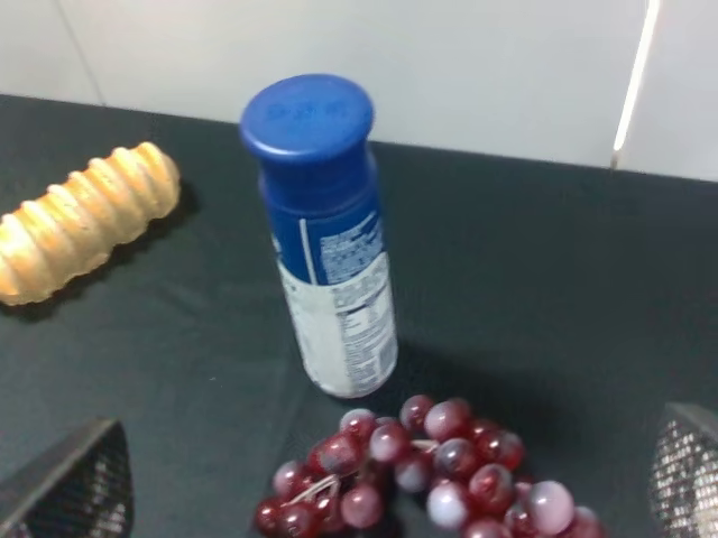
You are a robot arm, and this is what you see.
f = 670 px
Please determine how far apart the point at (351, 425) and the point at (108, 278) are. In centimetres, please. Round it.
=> 22 centimetres
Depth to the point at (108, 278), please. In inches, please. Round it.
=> 18 inches
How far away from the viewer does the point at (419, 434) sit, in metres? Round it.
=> 0.33 metres
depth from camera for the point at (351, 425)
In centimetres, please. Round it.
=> 33 centimetres
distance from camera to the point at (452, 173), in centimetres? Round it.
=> 49 centimetres
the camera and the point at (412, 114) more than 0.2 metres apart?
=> yes
